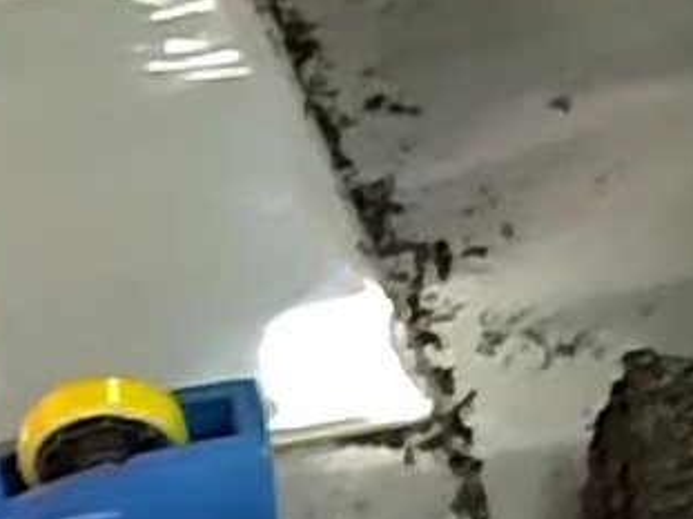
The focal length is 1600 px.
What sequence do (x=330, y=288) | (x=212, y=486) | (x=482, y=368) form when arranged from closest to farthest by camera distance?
(x=212, y=486) < (x=482, y=368) < (x=330, y=288)

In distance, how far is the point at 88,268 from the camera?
4.052 ft

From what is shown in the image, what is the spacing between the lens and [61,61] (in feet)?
4.04

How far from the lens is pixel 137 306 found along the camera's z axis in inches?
48.52

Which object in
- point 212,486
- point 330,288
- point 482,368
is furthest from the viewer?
point 330,288

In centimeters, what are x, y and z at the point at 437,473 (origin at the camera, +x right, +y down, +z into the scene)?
(5.4, 12.8, 96.7)

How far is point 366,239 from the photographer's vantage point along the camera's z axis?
111.7 centimetres

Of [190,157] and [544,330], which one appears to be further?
[190,157]

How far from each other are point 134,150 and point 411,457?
1.277ft

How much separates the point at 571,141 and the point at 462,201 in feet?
0.30

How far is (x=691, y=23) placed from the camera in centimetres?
158.3

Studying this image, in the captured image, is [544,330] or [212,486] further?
[544,330]

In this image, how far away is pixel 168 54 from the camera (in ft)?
4.16

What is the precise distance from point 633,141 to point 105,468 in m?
0.53

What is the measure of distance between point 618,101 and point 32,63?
0.45 meters

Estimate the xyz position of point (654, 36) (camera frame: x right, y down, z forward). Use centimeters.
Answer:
(28.6, -20.9, 156.6)

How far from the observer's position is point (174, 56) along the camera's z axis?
1267 mm

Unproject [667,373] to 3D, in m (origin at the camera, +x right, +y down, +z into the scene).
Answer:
(0.172, 0.062, 0.897)

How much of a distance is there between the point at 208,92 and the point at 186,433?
1.581 feet

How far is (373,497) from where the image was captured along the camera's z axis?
95.1cm

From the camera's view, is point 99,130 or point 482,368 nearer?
point 482,368

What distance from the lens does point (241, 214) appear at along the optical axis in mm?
1204

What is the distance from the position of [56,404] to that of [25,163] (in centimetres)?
43.4
